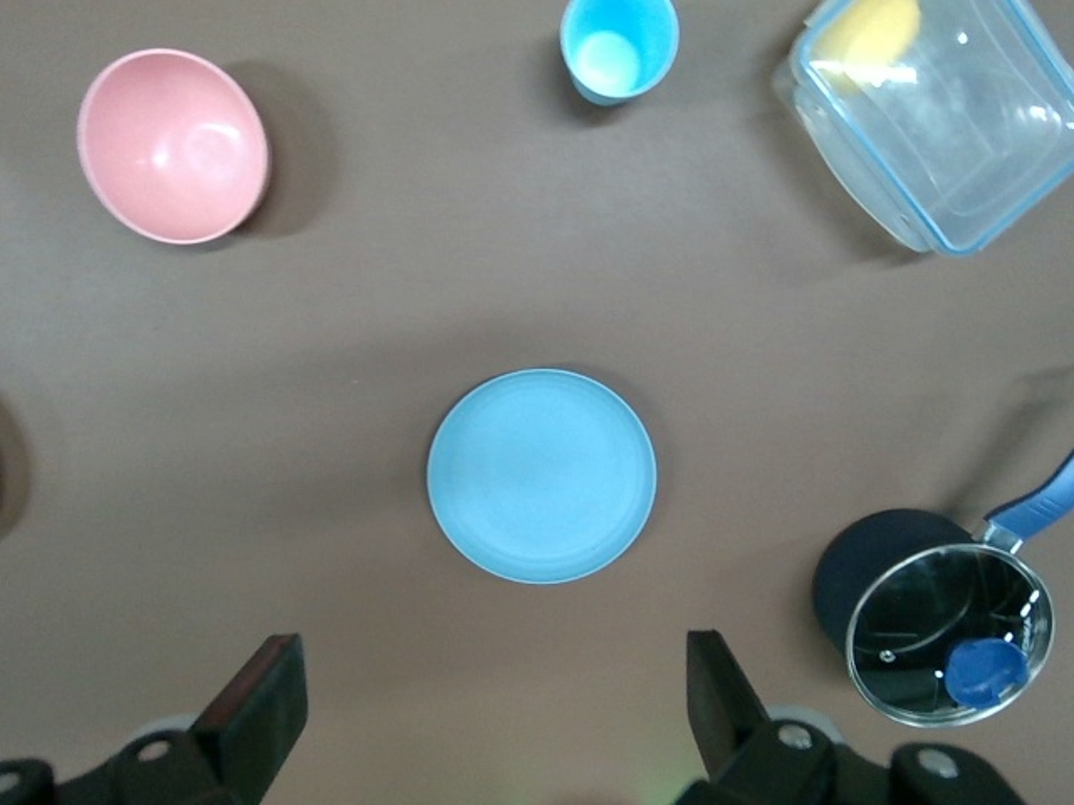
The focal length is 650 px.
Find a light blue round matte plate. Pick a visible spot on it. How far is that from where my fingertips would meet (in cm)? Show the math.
Where the fingertips would meet: pixel (498, 641), depth ≈ 16.4 cm
Light blue round matte plate: pixel (542, 460), depth ≈ 58.9 cm
Forward = object depth - fingertip depth = 58.9 - 16.4 = 42.5 cm
Right of the fingertips ≈ 1.2 cm
Down from the fingertips ≈ -1.0 cm
Distance = √(forward² + right² + down²) = √(42.5² + 1.2² + (-1.0)²) = 42.5 cm
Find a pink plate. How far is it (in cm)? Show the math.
Pixel: (173, 146)
Edges: (109, 209), (236, 82)
Size in pixels = √((236 - 109)² + (209 - 82)²) = 180 px
Real size ≈ 14.0 cm
Distance = focal length · real size / size in pixels = 650 · 14.0 / 180 = 50.6 cm
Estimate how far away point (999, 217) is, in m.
0.48
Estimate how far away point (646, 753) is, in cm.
66.3
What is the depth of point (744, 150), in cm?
52.6
